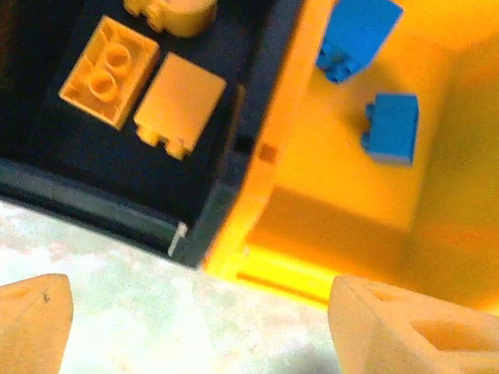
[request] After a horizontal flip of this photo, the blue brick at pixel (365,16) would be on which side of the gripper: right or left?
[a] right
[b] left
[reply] [b] left
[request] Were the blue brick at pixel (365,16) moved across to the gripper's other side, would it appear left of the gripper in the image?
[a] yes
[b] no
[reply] [a] yes
